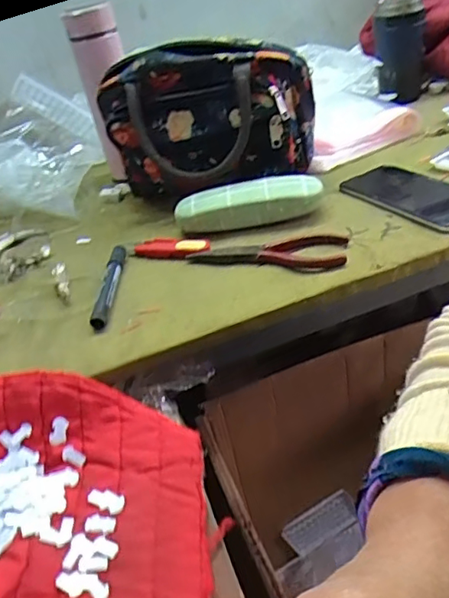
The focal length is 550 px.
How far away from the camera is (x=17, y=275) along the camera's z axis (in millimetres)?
599

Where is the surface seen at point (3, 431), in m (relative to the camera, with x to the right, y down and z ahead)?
(-0.164, 0.098, 0.408)

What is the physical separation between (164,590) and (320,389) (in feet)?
1.627

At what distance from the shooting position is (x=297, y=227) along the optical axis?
22.39 inches

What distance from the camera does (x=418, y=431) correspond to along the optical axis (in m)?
0.283

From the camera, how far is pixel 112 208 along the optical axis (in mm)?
724

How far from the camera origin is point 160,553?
1.090ft

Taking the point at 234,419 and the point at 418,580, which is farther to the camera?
the point at 234,419

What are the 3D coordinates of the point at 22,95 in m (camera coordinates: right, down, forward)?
(-0.329, -0.332, 0.885)

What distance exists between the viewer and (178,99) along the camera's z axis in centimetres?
63.8

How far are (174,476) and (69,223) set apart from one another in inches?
16.91

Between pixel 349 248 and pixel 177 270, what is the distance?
169 millimetres

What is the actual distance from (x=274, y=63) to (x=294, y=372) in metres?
0.396

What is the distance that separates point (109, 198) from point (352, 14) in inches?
26.20

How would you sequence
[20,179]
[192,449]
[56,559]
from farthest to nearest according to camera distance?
[20,179]
[192,449]
[56,559]

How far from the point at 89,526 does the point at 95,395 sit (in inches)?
3.97

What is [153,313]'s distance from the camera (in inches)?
18.98

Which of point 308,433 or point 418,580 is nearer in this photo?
point 418,580

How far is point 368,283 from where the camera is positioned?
0.475 m

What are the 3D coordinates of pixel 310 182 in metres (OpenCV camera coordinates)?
(0.092, -0.124, 0.582)

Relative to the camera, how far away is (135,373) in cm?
44.7

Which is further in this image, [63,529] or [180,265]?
[180,265]

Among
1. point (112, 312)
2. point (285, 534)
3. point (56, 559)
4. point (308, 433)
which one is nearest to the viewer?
point (56, 559)
